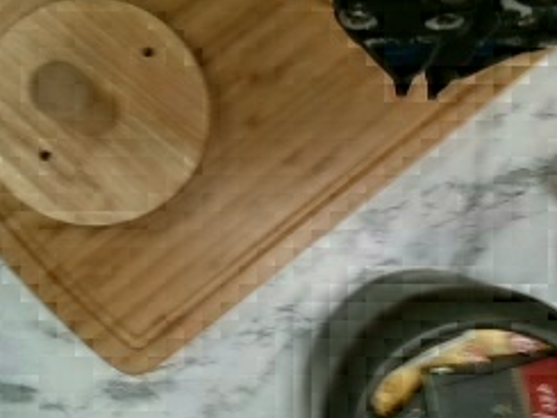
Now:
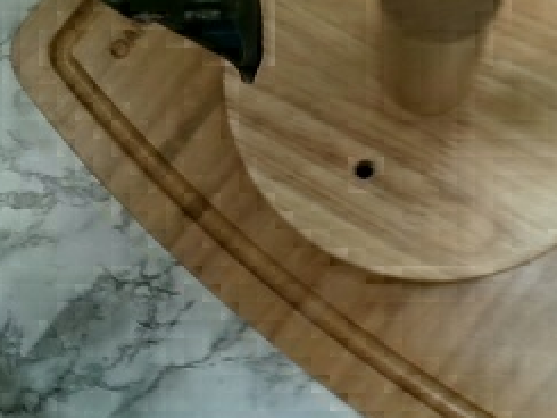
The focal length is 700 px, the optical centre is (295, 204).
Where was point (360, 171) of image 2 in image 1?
[42, 156]
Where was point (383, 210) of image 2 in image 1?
[50, 180]
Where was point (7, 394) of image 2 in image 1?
out of view
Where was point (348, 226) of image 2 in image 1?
[29, 184]
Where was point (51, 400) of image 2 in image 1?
out of view
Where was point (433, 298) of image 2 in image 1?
[78, 231]
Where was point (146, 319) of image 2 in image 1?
out of view
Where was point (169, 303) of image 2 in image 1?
out of view
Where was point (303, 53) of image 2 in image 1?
[27, 83]
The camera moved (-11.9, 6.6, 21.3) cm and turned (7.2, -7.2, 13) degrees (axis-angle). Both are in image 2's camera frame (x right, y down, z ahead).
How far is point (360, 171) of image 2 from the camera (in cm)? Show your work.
Same point in image 1: (42, 156)
Lens distortion: small
Without the rotation = (42, 156) rotated by (-7.2, 7.2, -13) degrees = (142, 290)
Disparity in x = 142 - 360 = -218 px
Pixels from centre = 142 - 295 = -153 px
Depth = (focal length * move right - pixels from centre * move ahead) / disparity = (700 * (-11.9) - (-153) * 21.3) / (-218) = (-8330 - (-3258.9)) / (-218) = -5071.1 / (-218) = 23.3 cm
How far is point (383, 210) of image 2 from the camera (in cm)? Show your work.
Same point in image 1: (50, 180)
Lens distortion: small
Without the rotation = (50, 180) rotated by (-7.2, 7.2, -13) degrees = (154, 311)
Disparity in x = 154 - 383 = -229 px
Pixels from centre = 154 - 295 = -141 px
Depth = (focal length * move right - pixels from centre * move ahead) / disparity = (700 * (-11.9) - (-141) * 21.3) / (-229) = (-8330 - (-3003.3)) / (-229) = -5326.7 / (-229) = 23.3 cm
